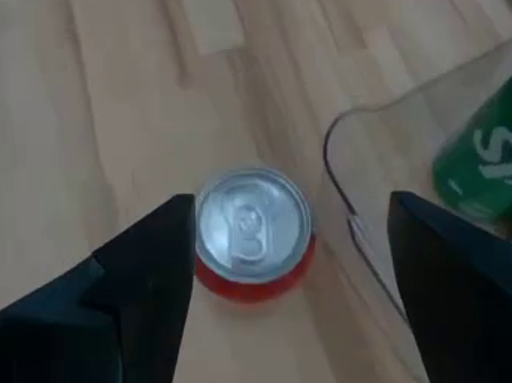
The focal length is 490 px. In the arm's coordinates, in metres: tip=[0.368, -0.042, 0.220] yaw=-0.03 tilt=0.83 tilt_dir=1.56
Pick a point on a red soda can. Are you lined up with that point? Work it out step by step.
Red soda can: at (254, 233)
Going straight down, the gripper lands at: (264, 294)
Offset right in the image ≈ -0.004 m
Offset up in the image ≈ 0.024 m
Image right, in the arm's axes = (cos(yaw), sin(yaw)) = (cos(-0.03), sin(-0.03)) = (1.000, -0.030)
Image up, in the arm's axes = (-sin(yaw), cos(yaw)) = (0.030, 1.000)
Move = offset right · image right + offset up · image up = -0.004 · (1.000, -0.030) + 0.024 · (0.030, 1.000) = (-0.003, 0.024) m
New position = tip + move = (0.368, -0.042) + (-0.003, 0.024) = (0.365, -0.018) m
Length of the move = √((-0.003)² + 0.024²) = 0.024 m
Lined up (within 0.02 m)? 0.024 ≥ 0.02, so no
